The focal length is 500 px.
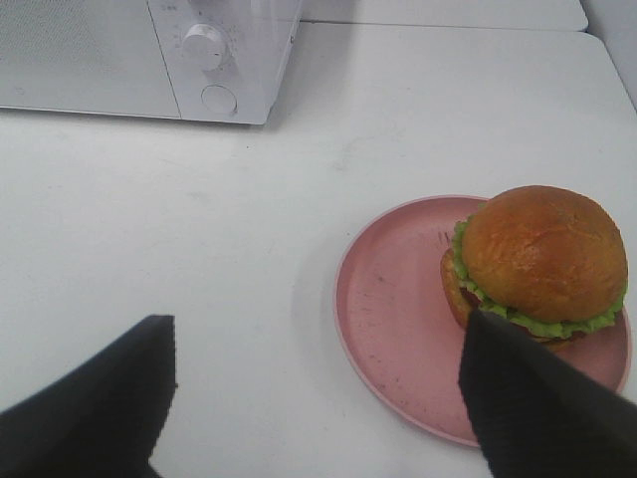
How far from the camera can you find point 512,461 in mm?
96

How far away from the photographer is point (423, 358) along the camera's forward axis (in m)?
0.375

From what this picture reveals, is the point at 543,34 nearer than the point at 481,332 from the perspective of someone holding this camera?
No

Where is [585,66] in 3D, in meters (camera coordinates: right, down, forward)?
(0.327, -0.187, 0.613)

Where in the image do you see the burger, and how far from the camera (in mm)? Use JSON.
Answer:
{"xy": [542, 260], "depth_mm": 314}

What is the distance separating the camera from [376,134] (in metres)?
0.539

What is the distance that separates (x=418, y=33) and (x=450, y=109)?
0.159 metres

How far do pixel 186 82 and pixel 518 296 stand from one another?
365mm

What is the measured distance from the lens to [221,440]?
343 mm

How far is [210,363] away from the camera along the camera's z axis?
14.88 inches

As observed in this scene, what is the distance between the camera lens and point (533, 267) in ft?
1.034

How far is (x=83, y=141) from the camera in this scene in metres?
0.539

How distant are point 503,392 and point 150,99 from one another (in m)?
0.499

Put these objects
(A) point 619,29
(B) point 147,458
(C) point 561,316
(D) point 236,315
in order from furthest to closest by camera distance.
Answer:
(A) point 619,29, (D) point 236,315, (C) point 561,316, (B) point 147,458

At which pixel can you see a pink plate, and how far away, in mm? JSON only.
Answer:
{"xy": [399, 308], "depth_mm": 402}

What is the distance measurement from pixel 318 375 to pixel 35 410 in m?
0.310

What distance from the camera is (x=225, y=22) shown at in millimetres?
443

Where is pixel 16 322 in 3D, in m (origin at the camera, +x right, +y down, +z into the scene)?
(-0.243, 0.083, 0.405)

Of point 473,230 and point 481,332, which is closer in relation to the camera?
point 481,332
